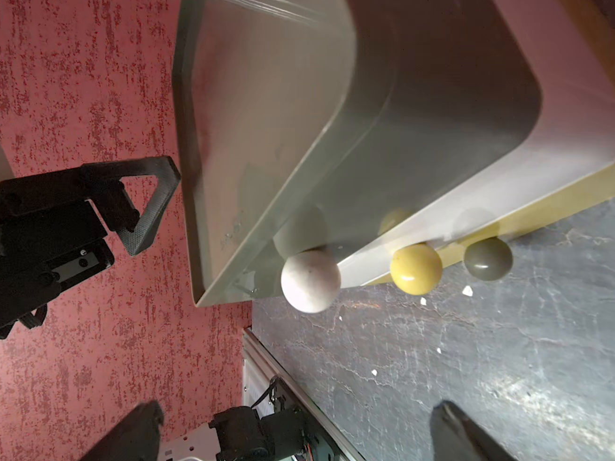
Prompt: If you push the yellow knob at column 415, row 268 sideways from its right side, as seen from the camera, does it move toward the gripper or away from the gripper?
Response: Toward the gripper.

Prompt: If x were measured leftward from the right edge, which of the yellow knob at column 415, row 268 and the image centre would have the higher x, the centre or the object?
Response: The centre.

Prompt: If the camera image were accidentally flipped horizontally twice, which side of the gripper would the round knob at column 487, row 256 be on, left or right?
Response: Right.

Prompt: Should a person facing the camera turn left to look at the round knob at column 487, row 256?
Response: Yes.

